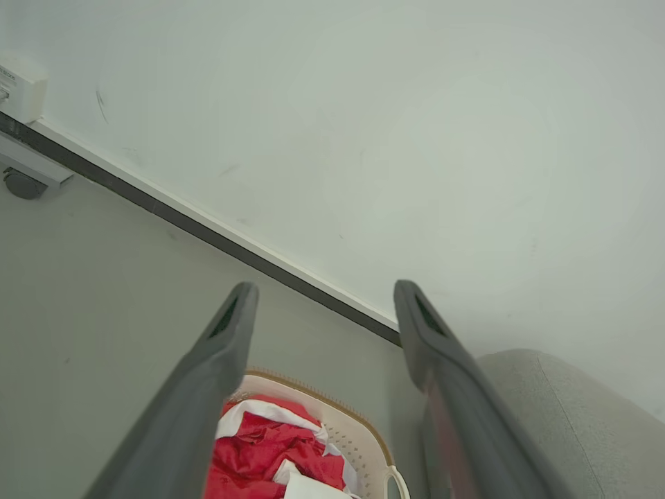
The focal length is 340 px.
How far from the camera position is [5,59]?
561 millimetres

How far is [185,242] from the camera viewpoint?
74.9 centimetres

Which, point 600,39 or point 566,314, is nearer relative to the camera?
point 600,39

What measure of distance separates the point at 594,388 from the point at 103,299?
2.832 feet

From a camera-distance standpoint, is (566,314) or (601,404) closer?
(601,404)

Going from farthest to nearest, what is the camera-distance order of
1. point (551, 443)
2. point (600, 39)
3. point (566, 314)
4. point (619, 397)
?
point (566, 314) → point (619, 397) → point (600, 39) → point (551, 443)

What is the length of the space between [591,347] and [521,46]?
796 mm

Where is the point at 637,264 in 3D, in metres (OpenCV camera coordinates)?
(0.684, 0.033, 0.762)

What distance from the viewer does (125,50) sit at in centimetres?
57.9

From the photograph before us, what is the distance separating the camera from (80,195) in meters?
0.666

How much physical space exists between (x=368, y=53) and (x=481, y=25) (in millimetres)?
180

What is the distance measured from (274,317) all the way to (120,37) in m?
0.601

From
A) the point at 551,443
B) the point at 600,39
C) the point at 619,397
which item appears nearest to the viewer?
the point at 551,443

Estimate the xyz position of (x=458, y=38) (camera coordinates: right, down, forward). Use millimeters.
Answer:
(202, -340, 558)

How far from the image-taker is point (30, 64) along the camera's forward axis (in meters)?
0.587

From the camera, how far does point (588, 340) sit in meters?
0.900

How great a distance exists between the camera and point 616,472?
447 mm

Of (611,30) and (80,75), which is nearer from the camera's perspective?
(611,30)

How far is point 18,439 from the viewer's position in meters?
0.365

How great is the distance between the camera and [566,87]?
0.587 m

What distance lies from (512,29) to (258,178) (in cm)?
50.6

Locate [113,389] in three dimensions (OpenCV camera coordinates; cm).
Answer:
(-31.9, 20.5, 46.5)

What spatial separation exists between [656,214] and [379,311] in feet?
2.024
